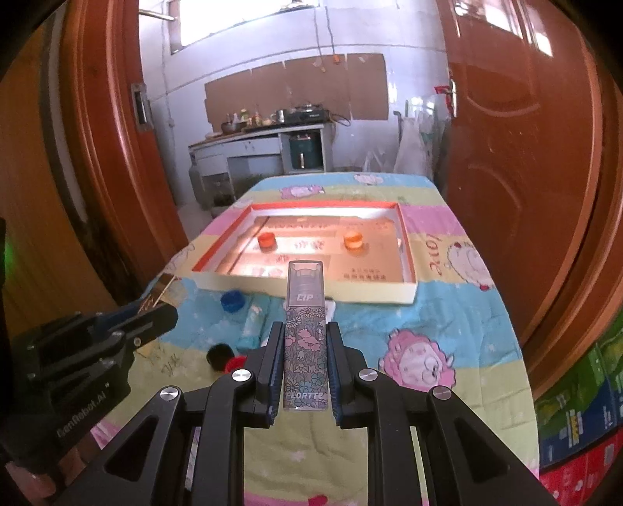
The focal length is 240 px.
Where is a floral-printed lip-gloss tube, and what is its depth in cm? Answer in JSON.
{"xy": [306, 392], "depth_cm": 9.5}
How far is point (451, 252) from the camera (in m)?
0.33
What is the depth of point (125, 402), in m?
0.18
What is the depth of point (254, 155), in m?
1.80
